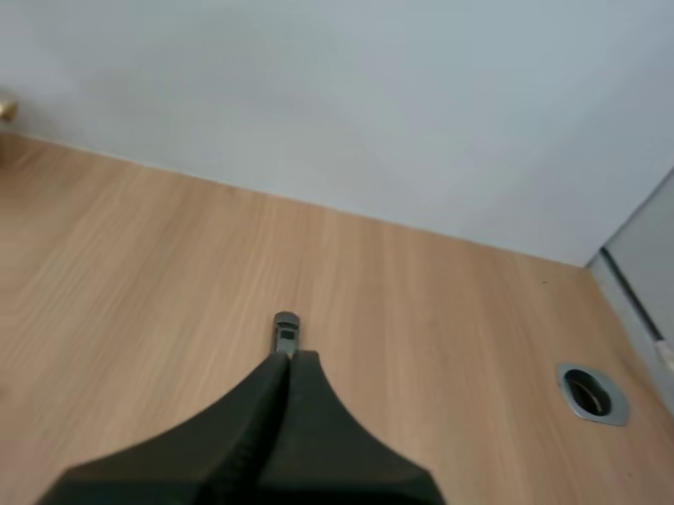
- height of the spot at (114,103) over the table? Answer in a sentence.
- Its height is 8 centimeters.
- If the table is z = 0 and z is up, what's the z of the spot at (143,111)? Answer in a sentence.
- It's 8 centimeters up.
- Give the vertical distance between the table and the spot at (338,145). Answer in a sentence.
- It's 10 centimeters up.
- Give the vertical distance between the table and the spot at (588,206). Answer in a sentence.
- It's 10 centimeters up.
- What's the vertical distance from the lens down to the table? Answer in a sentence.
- The camera is at 34 centimeters.
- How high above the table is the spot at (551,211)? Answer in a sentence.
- It's 8 centimeters up.
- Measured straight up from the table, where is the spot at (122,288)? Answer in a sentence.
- Its height is 0 centimeters.
